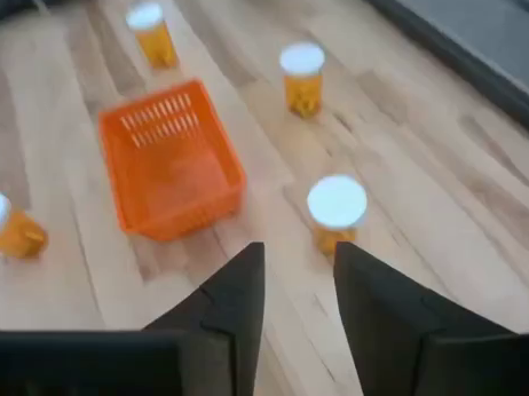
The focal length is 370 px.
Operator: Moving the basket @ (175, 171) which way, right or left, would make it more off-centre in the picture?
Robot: Left.
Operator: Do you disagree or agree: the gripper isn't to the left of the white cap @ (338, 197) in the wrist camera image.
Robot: Disagree.
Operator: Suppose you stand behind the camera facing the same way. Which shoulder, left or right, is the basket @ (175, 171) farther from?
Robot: Right.
